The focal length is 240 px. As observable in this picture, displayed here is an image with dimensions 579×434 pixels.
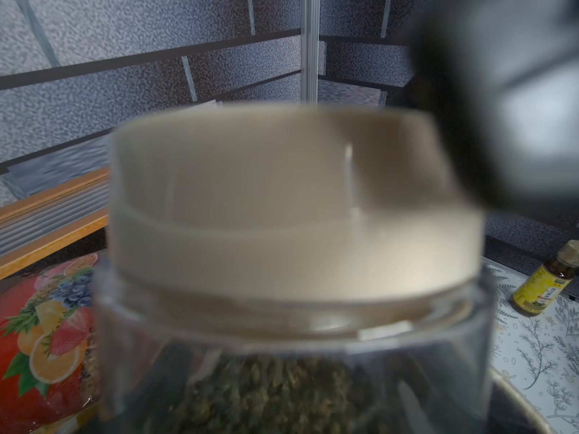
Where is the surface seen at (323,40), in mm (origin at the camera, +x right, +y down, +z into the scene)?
(86, -423, 622)

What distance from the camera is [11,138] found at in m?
0.310

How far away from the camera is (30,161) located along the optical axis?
0.330 meters

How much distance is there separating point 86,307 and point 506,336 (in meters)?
0.627

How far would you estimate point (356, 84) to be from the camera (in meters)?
0.617

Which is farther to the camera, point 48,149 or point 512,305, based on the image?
point 512,305

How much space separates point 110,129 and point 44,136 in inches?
3.23

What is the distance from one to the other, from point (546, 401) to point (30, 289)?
0.693 metres

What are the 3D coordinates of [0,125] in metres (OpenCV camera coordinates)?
(-0.363, -0.108, 0.300)

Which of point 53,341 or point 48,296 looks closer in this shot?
point 53,341

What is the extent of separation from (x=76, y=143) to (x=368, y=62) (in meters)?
0.600

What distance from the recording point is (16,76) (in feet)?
0.974

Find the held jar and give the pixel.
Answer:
(292, 338)

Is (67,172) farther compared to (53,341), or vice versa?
(67,172)

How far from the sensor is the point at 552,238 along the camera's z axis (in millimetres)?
508

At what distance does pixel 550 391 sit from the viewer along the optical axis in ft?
1.218

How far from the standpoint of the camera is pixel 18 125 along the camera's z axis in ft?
1.022

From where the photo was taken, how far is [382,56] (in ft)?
1.804
